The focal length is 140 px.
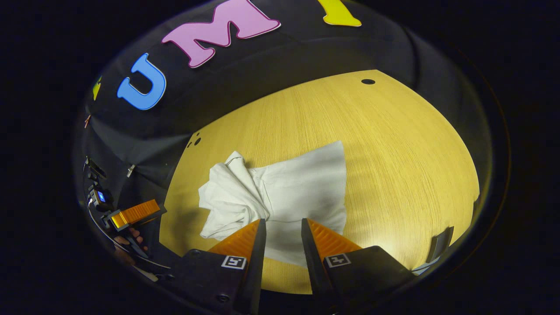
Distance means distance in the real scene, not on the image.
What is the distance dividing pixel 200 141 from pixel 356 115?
0.776m

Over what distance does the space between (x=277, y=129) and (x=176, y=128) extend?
2.364 ft

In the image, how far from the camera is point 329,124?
34.7 centimetres

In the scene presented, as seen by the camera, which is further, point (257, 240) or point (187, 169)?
point (187, 169)

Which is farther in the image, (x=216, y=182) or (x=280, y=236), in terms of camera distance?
(x=216, y=182)

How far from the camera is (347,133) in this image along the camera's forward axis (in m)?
0.304

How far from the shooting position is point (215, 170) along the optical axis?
29.2cm

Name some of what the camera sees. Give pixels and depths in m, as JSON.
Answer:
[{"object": "trousers", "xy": [284, 192], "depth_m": 0.270}]

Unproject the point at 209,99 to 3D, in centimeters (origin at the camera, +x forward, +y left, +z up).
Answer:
(56.6, 35.0, 34.7)

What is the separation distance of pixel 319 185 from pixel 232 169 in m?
0.197

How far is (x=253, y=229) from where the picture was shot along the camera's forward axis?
4.98 inches

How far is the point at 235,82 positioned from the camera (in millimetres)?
502

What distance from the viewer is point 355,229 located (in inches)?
7.12

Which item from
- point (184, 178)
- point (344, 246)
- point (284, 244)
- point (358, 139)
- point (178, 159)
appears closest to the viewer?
point (344, 246)

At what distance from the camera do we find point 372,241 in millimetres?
152

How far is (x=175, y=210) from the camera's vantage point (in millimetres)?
458

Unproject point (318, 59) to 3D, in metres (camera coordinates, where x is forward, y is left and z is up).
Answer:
(0.412, -0.153, 0.470)

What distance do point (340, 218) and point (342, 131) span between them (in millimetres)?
229
